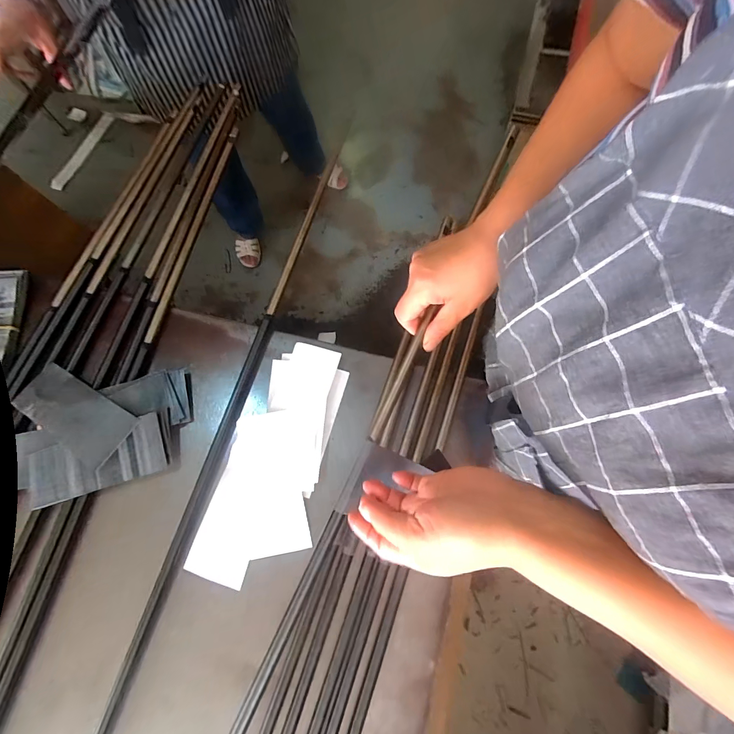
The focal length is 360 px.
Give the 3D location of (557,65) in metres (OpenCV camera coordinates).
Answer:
(0.561, -0.888, 1.056)

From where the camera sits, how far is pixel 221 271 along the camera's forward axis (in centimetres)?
136.9

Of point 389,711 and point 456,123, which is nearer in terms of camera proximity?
point 389,711

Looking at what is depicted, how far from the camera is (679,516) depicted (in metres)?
0.166

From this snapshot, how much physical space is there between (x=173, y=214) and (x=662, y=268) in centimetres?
58.4

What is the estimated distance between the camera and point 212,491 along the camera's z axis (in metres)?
0.428

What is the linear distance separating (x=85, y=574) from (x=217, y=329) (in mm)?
321

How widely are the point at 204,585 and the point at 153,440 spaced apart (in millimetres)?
175

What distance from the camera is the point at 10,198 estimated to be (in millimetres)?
1066

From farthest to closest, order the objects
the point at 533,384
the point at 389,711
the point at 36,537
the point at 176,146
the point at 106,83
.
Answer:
the point at 106,83, the point at 176,146, the point at 36,537, the point at 389,711, the point at 533,384

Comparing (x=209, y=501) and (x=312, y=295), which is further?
(x=312, y=295)

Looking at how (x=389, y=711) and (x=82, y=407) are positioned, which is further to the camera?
(x=82, y=407)

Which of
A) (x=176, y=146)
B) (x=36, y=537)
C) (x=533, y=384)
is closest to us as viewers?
(x=533, y=384)

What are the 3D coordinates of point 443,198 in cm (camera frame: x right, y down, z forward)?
(30.8, -68.1, 145.0)

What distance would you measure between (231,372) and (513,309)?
0.360 m

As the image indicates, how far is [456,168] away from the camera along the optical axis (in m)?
1.452

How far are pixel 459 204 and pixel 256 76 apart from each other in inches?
33.65

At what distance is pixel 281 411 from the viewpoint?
0.441 metres

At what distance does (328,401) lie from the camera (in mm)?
455

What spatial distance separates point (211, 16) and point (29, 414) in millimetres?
810

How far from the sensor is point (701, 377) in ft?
0.504

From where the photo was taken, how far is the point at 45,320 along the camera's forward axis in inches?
19.08

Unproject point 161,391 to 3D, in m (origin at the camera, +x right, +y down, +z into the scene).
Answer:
(-0.256, 0.031, 0.447)
